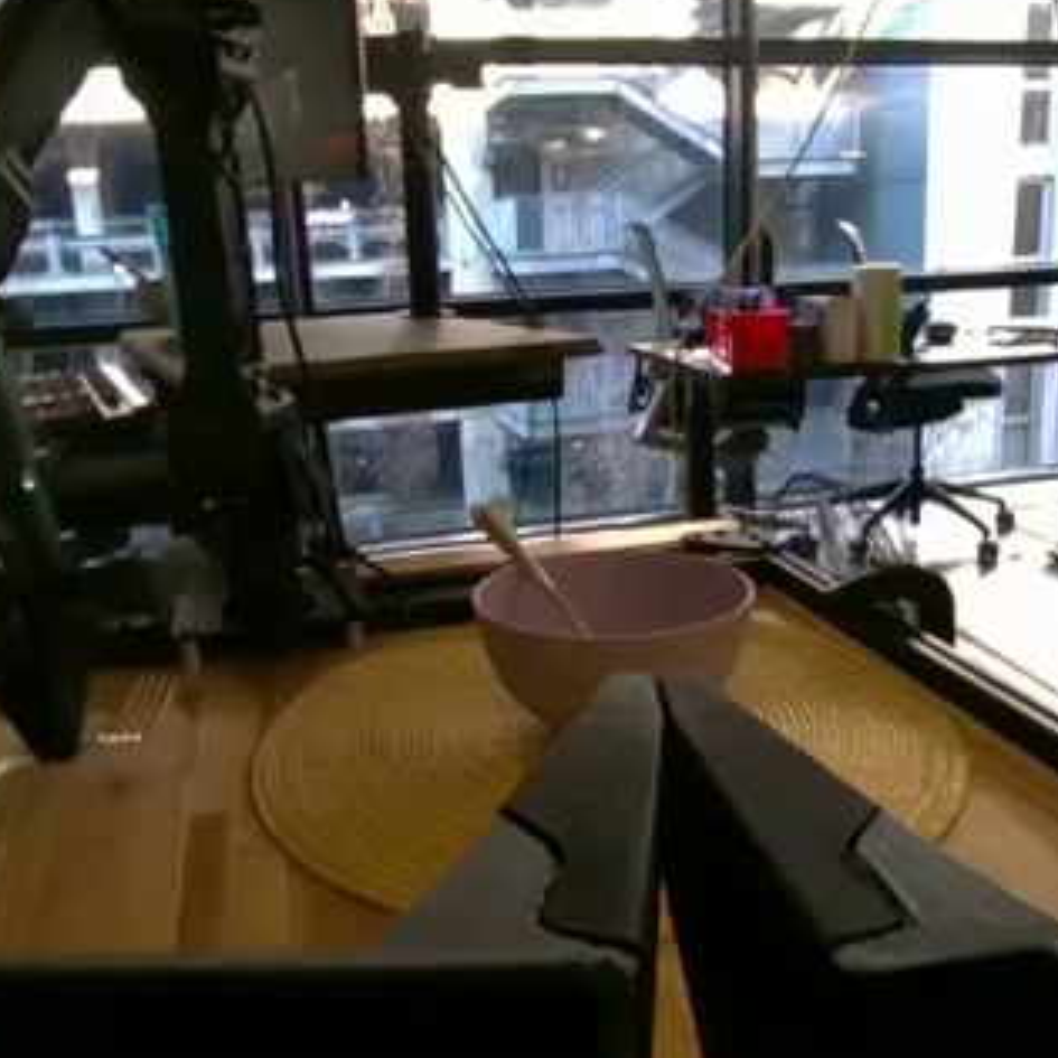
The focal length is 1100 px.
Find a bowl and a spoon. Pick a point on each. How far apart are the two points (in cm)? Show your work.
Bowl: at (659, 599), depth ≈ 62.8 cm
Spoon: at (525, 562), depth ≈ 62.9 cm
Gap in the image plane ≈ 8.0 cm
Depth gap = 62.9 − 62.8 = 0.1 cm
Straight-line distance = √(gap in the image plane² + depth gap²) = √(8.0² + 0.1²) = 8.0 cm
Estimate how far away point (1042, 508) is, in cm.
369.1
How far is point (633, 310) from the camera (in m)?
3.557
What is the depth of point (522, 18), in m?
3.276
